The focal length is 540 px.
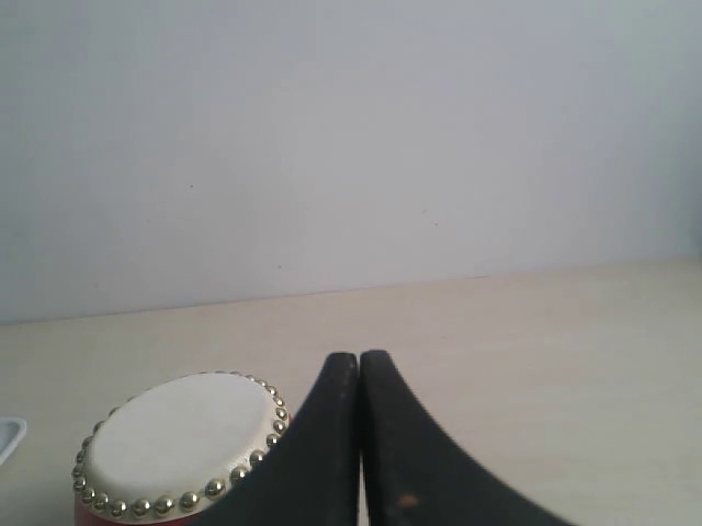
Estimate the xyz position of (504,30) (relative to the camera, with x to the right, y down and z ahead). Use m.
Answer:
(0.173, -0.236, 0.609)

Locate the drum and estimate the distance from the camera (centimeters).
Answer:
(180, 449), 29.7 centimeters

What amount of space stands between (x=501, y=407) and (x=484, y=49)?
389 millimetres

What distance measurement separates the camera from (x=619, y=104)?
0.64 meters

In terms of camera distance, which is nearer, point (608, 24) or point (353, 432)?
point (353, 432)

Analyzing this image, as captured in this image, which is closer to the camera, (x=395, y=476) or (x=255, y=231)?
(x=395, y=476)

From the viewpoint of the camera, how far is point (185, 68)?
0.62 m

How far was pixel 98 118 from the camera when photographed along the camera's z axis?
2.093 ft

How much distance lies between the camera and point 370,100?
0.63 m

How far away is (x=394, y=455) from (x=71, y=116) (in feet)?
2.21

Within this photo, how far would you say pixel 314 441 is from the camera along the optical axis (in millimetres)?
81

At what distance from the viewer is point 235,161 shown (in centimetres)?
66.1

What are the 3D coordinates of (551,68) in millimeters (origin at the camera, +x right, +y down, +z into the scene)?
(232, -198, 625)

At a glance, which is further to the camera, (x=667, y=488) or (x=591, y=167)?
(x=591, y=167)

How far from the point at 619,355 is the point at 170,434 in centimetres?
42.4

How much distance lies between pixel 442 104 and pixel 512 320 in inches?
10.34

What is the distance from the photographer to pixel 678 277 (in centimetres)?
66.8

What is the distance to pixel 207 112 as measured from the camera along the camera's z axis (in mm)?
637
